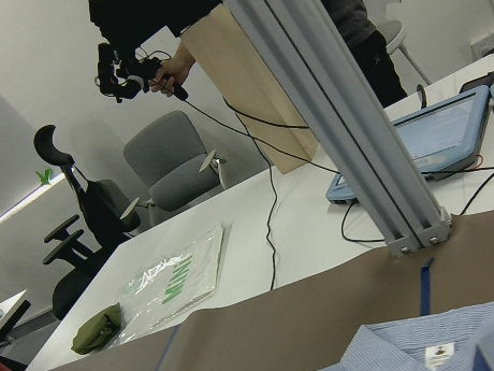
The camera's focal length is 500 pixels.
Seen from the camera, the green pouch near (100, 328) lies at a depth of 109.4 cm.
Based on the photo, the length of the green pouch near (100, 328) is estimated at 13.3 cm.
